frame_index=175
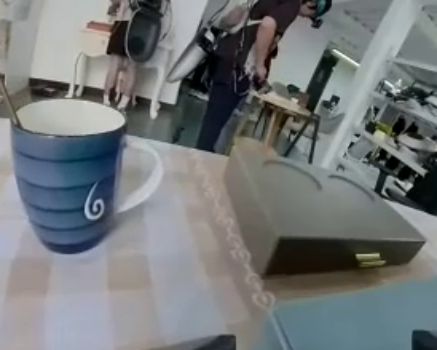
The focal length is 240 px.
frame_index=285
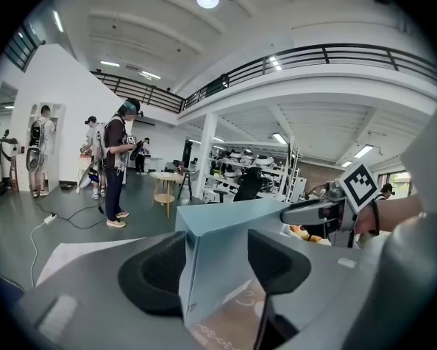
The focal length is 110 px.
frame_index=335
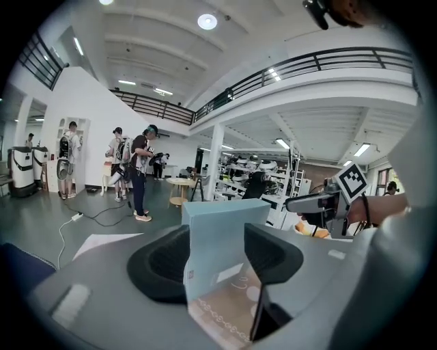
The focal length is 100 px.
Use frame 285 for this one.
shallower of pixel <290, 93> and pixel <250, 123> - Pixel <290, 93>
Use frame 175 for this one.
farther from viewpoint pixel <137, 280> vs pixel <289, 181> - Pixel <289, 181>
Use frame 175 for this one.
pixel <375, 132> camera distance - 2.1 meters
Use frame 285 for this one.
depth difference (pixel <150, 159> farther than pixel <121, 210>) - 3.3 meters
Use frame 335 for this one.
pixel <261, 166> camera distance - 1.8 meters
